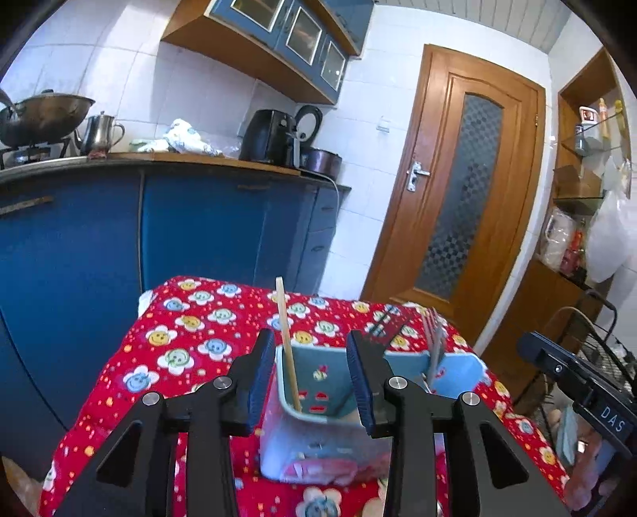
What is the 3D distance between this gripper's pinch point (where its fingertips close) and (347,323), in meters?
0.282

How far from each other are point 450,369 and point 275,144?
1094 millimetres

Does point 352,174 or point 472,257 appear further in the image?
point 352,174

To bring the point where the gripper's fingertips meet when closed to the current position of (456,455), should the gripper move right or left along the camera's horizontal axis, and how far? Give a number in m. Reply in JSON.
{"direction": "right", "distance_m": 0.043}

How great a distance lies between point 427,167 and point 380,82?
25.73 inches

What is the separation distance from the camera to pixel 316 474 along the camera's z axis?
0.135m

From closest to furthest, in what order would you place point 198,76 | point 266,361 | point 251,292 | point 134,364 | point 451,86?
point 266,361, point 134,364, point 251,292, point 198,76, point 451,86

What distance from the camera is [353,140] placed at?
1.374 meters

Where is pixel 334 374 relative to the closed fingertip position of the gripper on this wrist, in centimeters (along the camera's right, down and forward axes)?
(1.6, 4.2, 4.3)

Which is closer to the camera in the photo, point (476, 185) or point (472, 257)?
point (476, 185)

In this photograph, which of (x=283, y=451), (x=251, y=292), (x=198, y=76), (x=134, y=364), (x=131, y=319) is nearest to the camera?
(x=283, y=451)

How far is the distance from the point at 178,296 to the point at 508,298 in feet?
5.223

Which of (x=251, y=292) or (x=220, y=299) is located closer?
(x=220, y=299)

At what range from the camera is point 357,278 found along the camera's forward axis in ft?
5.248

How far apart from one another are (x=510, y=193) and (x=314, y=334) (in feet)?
4.708

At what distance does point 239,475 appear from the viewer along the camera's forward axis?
14.5cm

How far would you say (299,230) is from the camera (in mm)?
1145

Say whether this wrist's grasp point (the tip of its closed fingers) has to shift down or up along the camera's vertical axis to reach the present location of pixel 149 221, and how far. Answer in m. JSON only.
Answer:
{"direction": "up", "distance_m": 0.149}

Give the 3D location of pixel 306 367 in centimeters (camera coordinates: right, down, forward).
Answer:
(-0.5, 6.8, 16.7)

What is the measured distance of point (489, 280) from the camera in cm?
120.8

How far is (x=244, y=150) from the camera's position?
3.432 ft

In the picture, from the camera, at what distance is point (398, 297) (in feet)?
4.836

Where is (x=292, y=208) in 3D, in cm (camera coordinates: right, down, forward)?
(-8.8, -26.6, 100.3)

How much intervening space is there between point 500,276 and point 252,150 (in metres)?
1.544

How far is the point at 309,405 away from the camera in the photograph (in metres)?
0.179

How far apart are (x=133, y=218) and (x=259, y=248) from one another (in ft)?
1.715

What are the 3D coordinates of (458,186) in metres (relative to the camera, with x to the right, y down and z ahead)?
(0.828, -0.490, 1.167)
